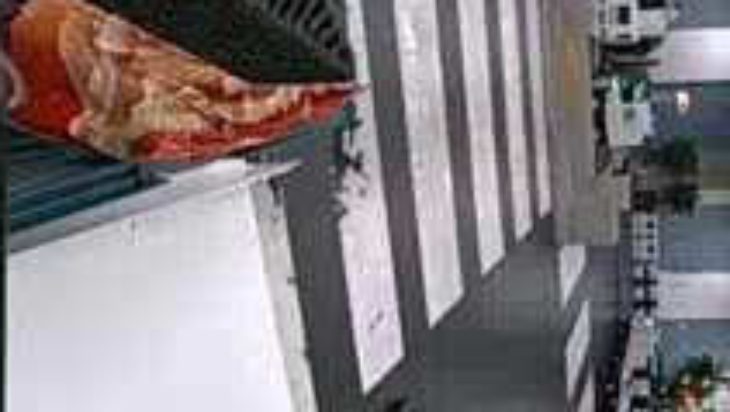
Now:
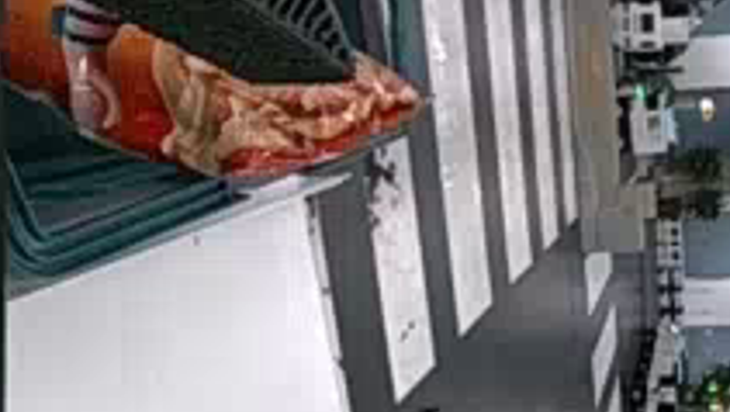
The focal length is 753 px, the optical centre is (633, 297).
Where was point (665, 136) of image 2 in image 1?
[641, 129]
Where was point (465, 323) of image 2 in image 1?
[435, 314]
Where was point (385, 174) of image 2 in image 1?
[353, 164]
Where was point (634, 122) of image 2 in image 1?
[610, 115]
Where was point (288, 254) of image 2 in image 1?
[237, 241]
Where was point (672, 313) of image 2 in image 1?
[647, 306]
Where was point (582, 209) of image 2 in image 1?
[556, 201]
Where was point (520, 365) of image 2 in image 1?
[492, 357]
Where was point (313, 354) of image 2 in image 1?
[260, 344]
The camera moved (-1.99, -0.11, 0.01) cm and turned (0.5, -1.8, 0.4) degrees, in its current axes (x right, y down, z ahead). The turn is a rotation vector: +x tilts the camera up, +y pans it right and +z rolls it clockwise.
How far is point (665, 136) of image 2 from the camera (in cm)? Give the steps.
Same point in image 1: (641, 129)
Lens distortion: small
Without the rotation = (641, 129) rotated by (-0.5, 1.8, -0.4) degrees = (663, 136)
Parallax in x = 663 - 665 = -2 px, too small to triangulate
Estimated depth ~ 944.3 cm
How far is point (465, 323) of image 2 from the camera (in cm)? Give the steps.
Same point in image 1: (435, 314)
Lens distortion: small
Without the rotation = (435, 314) rotated by (-0.5, 1.8, -0.4) degrees = (460, 322)
Parallax in x = 460 - 465 = -5 px, too small to triangulate
Estimated depth ~ 342.4 cm
